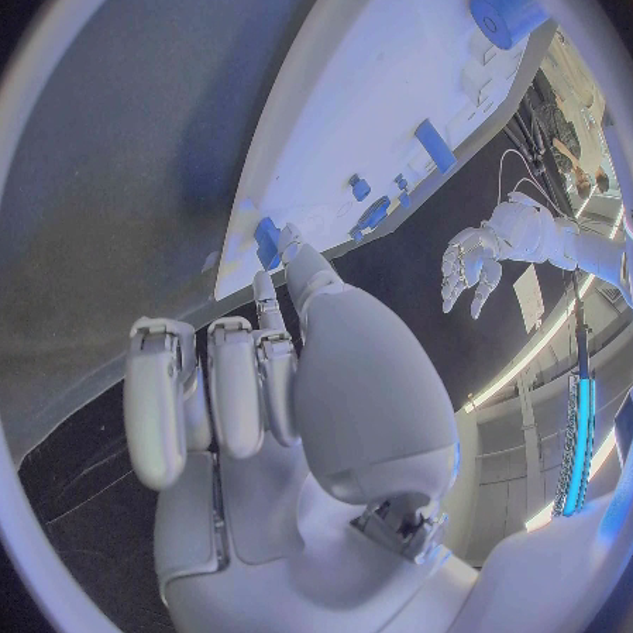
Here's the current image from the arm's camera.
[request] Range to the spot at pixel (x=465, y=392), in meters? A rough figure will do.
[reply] roughly 0.99 meters
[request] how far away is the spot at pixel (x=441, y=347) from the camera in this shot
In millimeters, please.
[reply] roughly 1006 millimeters
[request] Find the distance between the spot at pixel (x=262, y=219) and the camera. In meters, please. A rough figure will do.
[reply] roughly 0.13 meters
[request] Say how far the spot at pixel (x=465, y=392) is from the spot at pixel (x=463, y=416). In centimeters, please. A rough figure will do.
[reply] roughly 150 centimeters
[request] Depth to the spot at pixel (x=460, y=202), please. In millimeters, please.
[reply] roughly 614 millimeters
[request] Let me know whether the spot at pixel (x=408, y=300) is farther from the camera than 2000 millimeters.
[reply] nope
